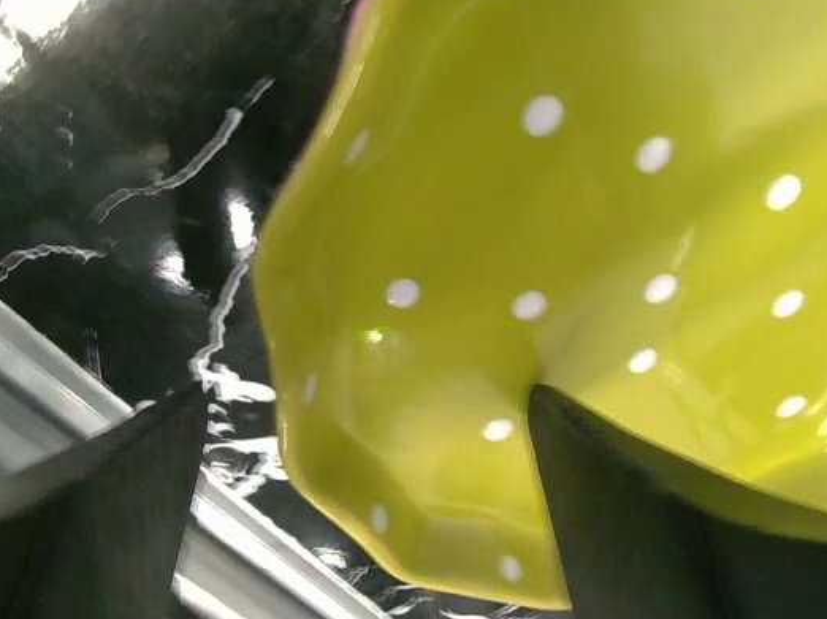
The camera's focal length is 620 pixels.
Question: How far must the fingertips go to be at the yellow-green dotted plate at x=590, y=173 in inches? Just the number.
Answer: 2.8

